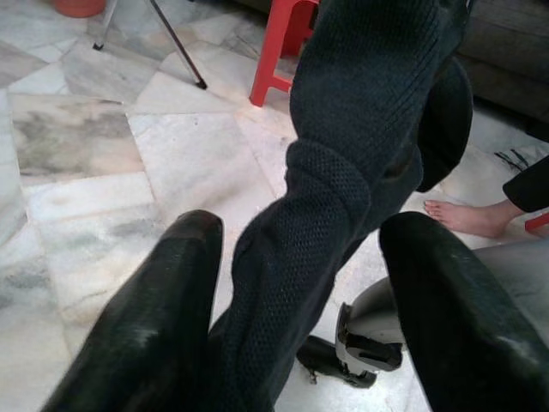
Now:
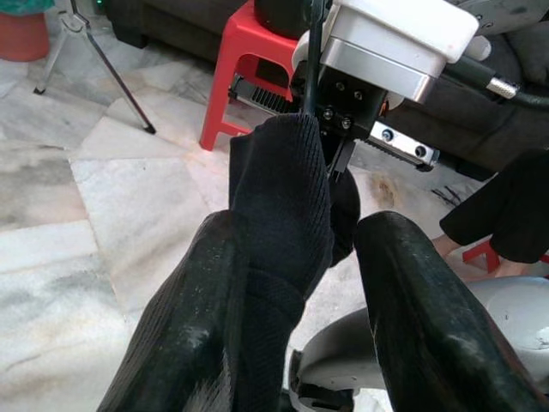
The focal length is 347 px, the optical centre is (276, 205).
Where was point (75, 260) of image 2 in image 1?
[133, 209]
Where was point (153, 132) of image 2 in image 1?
[205, 87]
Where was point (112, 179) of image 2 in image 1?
[166, 134]
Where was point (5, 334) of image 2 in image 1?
[77, 271]
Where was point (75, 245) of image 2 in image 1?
[134, 195]
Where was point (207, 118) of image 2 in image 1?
[258, 72]
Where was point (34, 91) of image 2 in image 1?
[94, 47]
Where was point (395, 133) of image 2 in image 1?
moved
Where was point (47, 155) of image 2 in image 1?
[107, 110]
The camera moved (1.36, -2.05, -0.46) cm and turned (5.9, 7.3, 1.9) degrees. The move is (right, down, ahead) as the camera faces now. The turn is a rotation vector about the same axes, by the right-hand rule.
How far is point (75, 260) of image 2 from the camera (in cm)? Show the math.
In image 1: (133, 209)
Lens distortion: small
Without the rotation = (133, 209) rotated by (-5.9, -7.3, -1.9) degrees = (78, 252)
Parallax in y = 252 - 260 = -8 px, too small to triangulate
Estimated depth: about 86.5 cm
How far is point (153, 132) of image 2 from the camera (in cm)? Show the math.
In image 1: (205, 87)
Lens distortion: small
Without the rotation = (205, 87) rotated by (-5.9, -7.3, -1.9) degrees = (157, 125)
Parallax in y = 125 - 132 = -7 px, too small to triangulate
Estimated depth: about 120.2 cm
